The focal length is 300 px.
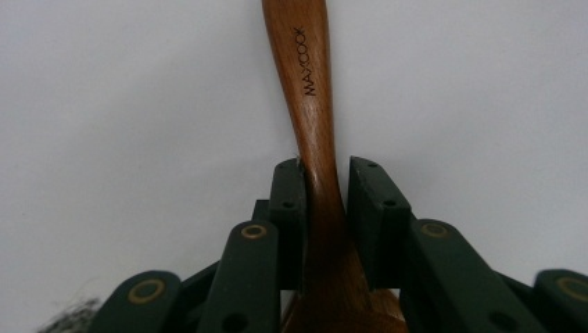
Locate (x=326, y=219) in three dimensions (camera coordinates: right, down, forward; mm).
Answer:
(10, 16, 90)

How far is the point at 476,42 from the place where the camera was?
118 mm

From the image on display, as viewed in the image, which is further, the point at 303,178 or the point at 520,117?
the point at 520,117

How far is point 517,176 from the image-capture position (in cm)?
11.3

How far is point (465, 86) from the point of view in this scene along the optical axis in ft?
0.382

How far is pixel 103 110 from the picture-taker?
0.116 meters

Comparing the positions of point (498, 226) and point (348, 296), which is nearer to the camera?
point (348, 296)

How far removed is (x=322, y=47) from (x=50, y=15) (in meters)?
0.114

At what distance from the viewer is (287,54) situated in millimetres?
90

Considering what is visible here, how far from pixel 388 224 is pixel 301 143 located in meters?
0.035

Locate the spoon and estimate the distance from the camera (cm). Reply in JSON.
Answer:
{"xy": [309, 89], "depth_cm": 8.9}

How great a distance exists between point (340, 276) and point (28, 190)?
120mm

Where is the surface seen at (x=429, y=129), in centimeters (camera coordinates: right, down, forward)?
(5.2, -1.4, 11.5)

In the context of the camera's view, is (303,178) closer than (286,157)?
Yes

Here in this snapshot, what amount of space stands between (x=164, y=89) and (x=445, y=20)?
11.5 centimetres

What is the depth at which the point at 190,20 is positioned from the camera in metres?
0.120

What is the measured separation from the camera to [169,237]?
112 millimetres

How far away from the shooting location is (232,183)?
0.372ft
